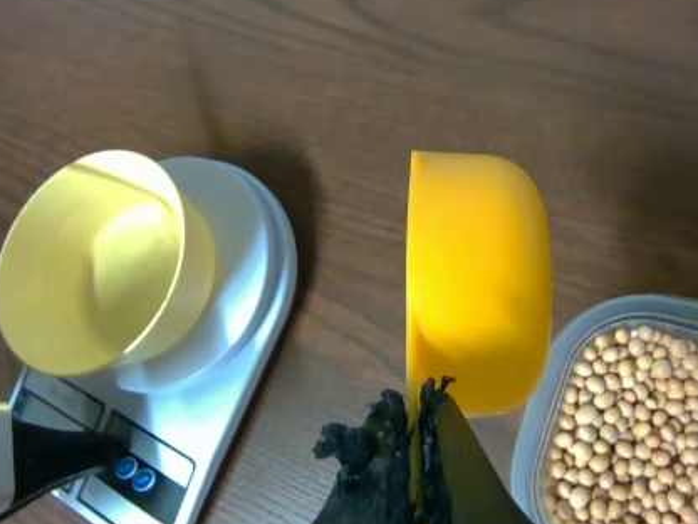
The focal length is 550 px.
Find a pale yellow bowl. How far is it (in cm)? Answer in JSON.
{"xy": [106, 269], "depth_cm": 32.4}
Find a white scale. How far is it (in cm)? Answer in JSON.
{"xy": [170, 402], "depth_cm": 30.7}
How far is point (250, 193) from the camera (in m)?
0.316
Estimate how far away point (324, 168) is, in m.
0.351
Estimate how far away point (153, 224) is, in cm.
32.3
